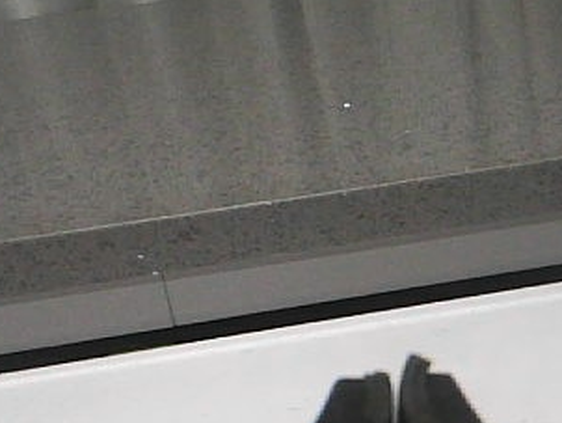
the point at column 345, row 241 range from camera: 23.4 inches
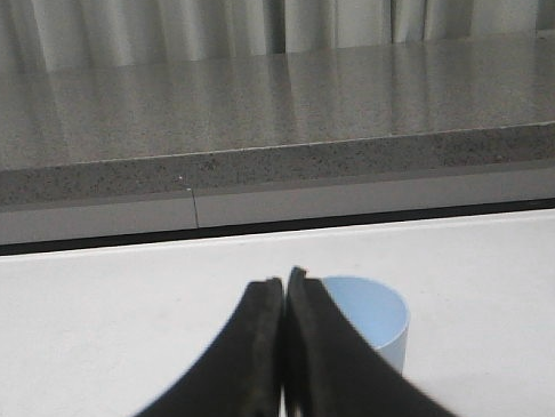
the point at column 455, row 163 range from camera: 22.3 inches
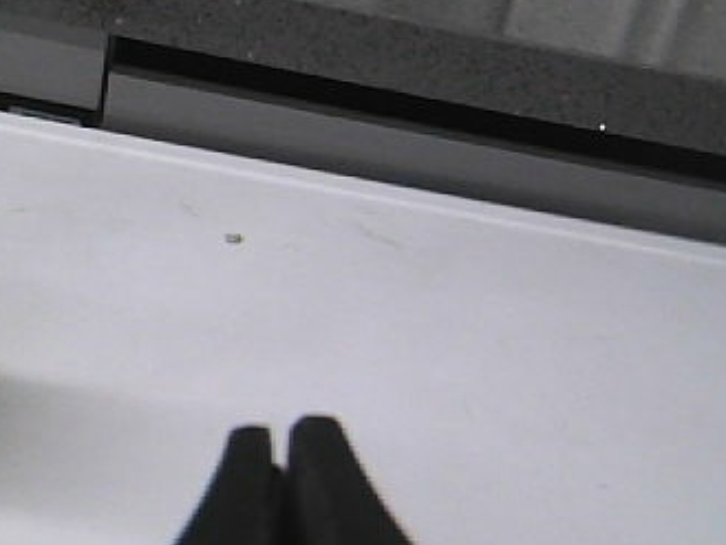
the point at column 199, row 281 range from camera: 18.7 inches
